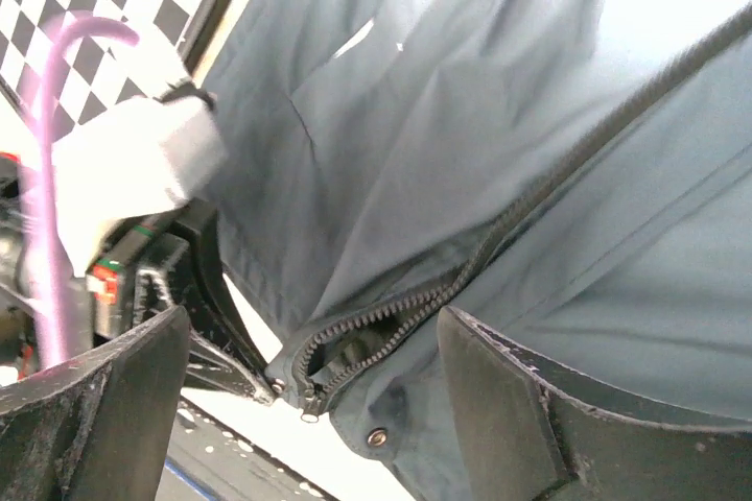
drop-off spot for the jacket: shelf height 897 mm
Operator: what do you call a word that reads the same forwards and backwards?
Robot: a palindrome
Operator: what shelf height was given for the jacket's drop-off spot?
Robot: the shelf height given is 897 mm.
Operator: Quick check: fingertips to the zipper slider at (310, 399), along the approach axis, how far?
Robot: 2.0 cm
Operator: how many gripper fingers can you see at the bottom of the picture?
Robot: there are two gripper fingers.
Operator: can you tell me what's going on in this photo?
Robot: a dark gray-blue piece of fabric with a partly open zipper lies between two dark gripper fingers, with some clutter and a black-and-white checkered pattern off to the left.
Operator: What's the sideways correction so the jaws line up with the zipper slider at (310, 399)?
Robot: left 0.5 cm
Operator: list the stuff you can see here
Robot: gray-blue fabric with a zipper, two gripper fingers, a blurry purple curved thing, a white object, some black parts and a checkered pattern.
